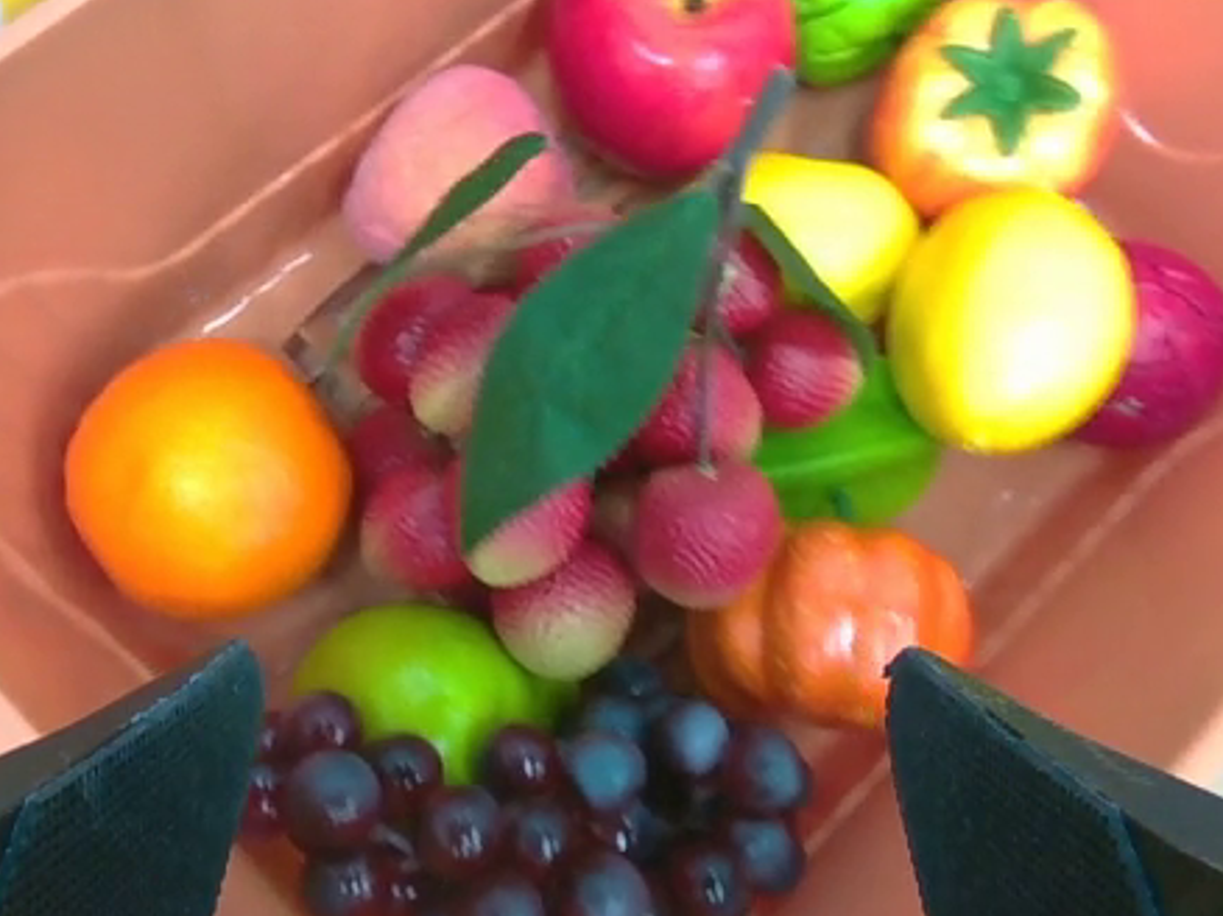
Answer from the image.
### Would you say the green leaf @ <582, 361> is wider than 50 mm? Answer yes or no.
no

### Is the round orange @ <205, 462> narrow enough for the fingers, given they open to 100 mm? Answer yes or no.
yes

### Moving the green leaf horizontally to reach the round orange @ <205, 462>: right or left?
left

